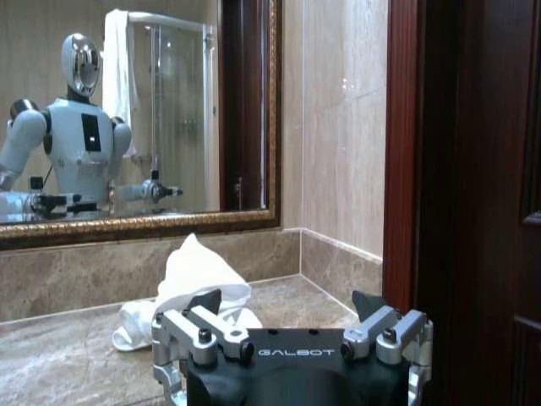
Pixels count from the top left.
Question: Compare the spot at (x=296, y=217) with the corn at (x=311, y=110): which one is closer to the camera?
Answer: no corn visible

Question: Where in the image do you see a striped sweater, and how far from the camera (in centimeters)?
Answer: no striped sweater in this image

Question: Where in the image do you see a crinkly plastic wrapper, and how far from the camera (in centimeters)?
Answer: crinkly plastic wrapper not found

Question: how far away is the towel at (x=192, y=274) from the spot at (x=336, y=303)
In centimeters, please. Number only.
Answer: 37.1

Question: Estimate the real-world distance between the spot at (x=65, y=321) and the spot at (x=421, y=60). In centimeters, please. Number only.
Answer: 84.4

